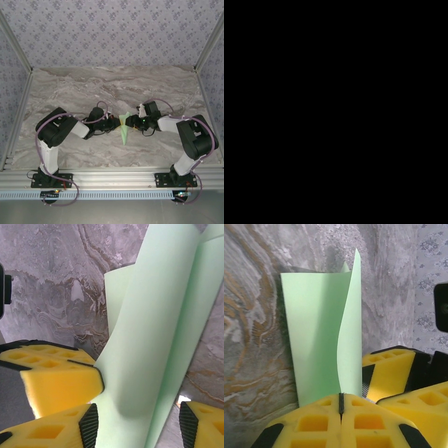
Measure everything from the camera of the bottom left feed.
**What's the spacing between the jaw tips and the folded paper @ (160, 334)?**
39 mm.

